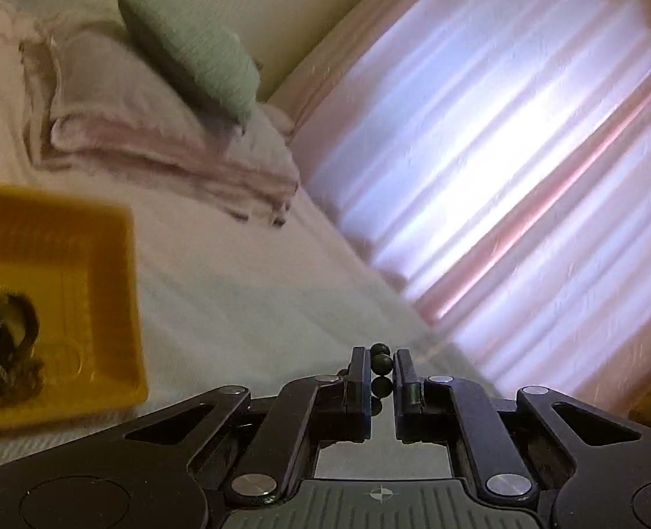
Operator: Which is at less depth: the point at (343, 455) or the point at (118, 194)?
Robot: The point at (343, 455)
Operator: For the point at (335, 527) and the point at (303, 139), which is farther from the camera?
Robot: The point at (303, 139)
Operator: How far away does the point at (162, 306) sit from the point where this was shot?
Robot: 61.1 centimetres
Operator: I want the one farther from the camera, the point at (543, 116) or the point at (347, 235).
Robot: The point at (347, 235)
